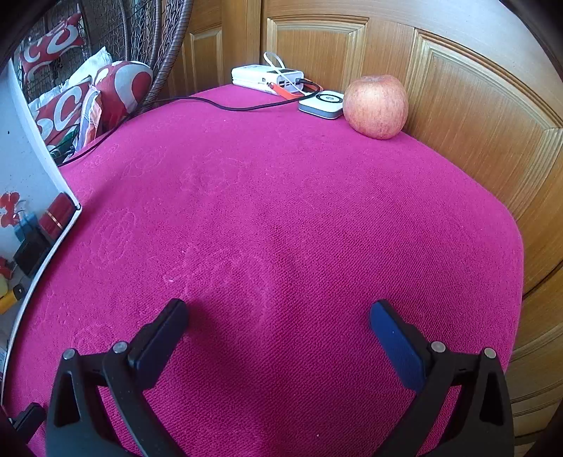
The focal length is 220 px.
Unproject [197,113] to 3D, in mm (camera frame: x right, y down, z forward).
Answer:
(-125, -189, 276)

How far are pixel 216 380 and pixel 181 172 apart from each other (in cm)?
17.7

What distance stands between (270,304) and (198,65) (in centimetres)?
72.9

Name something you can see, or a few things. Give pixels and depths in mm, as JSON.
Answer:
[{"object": "apple", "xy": [375, 105], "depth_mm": 187}]

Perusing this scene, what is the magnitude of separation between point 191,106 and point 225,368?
0.38m

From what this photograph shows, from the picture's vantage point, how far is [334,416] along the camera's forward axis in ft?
0.25

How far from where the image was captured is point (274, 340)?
0.10m

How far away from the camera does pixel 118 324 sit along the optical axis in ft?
0.33

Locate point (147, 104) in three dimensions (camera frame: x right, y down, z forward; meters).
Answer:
(-0.257, -0.259, 0.306)

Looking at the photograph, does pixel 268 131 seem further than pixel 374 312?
Yes

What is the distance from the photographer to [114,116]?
261 mm

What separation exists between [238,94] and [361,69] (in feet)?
0.72

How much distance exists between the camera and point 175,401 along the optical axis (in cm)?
7.9

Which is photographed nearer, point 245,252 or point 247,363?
point 247,363

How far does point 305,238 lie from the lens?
14.1 centimetres

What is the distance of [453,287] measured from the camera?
116mm

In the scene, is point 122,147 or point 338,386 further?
point 122,147

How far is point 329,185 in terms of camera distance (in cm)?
17.2
